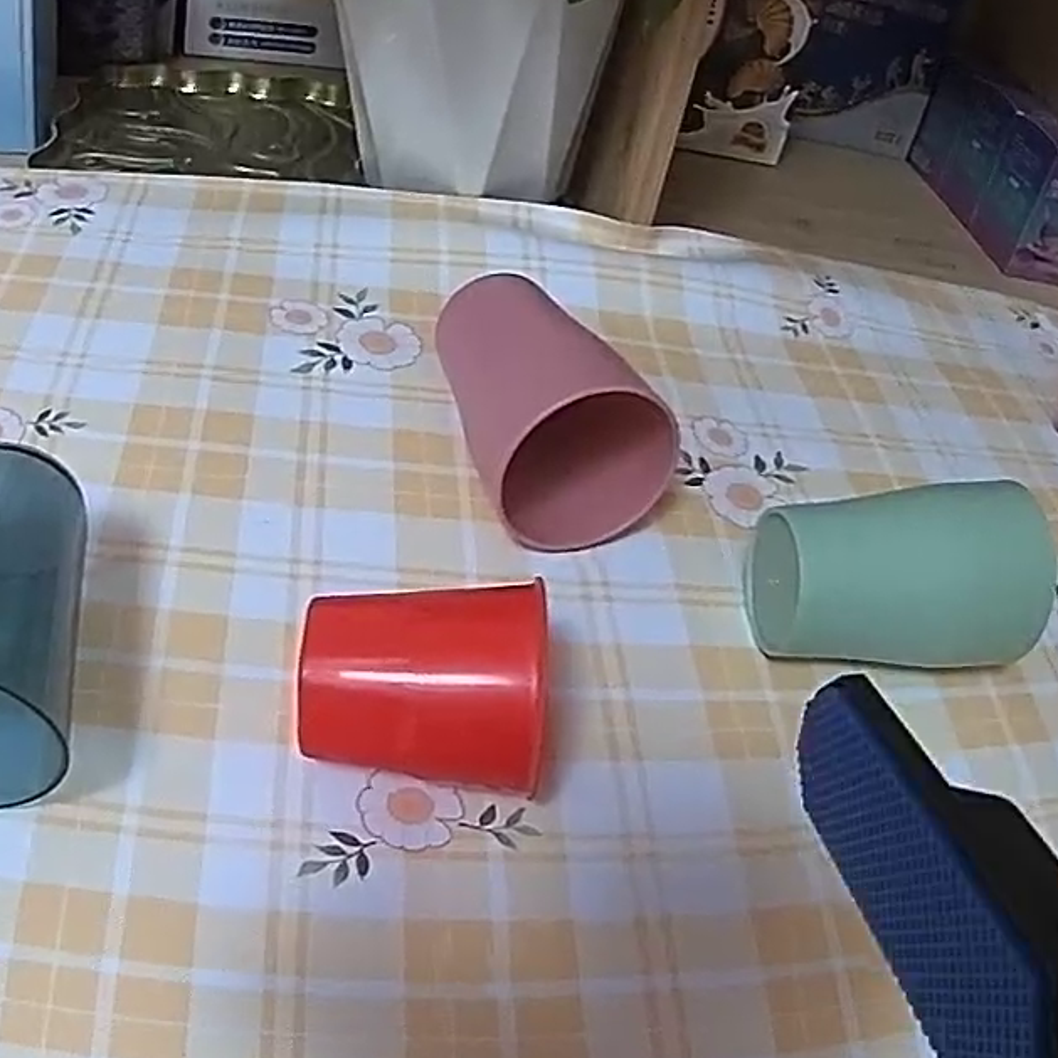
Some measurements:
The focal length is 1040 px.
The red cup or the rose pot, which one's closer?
the red cup
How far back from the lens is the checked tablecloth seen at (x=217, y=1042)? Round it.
22 centimetres
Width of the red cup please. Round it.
7 centimetres
